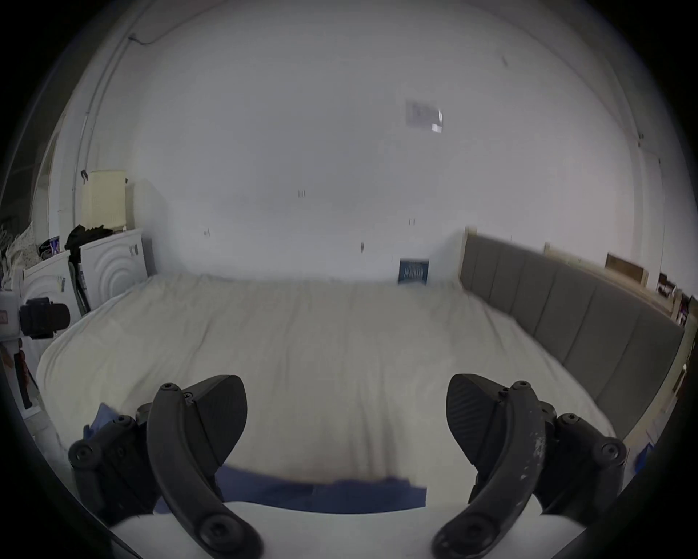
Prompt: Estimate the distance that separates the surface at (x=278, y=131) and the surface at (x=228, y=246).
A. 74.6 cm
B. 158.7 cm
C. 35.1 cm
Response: A

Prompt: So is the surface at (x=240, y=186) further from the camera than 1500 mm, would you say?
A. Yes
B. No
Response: B

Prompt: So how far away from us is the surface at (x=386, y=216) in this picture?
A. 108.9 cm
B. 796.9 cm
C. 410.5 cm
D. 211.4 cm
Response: A

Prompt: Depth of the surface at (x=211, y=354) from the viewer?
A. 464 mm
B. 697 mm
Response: A

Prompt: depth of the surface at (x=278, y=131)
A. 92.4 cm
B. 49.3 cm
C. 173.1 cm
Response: A

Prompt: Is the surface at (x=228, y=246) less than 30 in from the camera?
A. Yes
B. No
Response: B

